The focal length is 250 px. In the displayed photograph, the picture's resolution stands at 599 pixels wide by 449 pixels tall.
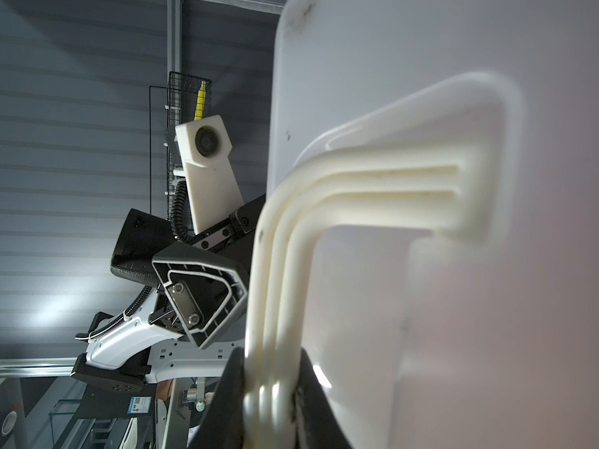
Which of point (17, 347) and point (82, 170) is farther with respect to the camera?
point (17, 347)

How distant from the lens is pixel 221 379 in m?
0.07

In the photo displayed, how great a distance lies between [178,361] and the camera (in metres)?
0.45

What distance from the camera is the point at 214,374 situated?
1.538ft

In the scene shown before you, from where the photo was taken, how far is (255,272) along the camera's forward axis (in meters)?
0.08

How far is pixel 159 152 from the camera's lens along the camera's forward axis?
0.65 metres

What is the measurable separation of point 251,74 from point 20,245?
0.78 meters

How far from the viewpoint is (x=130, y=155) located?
0.64 metres

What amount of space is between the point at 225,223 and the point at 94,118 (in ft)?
2.19

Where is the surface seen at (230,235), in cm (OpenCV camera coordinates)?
(-5.9, 0.8, 20.5)

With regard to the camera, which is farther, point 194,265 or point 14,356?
point 14,356

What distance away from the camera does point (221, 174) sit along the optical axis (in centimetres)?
20.1

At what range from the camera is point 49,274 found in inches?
25.48

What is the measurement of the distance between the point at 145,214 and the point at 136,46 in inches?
23.96

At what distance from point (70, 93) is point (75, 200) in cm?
26.1

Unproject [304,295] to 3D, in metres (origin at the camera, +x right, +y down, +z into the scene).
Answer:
(0.001, 0.020, 0.077)
